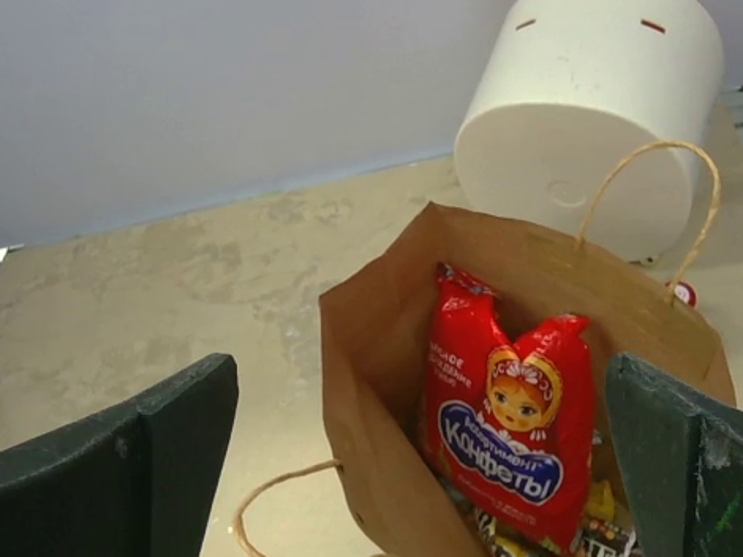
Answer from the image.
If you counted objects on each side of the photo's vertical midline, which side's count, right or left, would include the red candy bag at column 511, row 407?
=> Right
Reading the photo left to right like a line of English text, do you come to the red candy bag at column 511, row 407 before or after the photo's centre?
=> After
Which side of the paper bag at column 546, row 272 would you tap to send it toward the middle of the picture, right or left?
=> Right
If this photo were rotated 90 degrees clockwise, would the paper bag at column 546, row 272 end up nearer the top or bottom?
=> Bottom
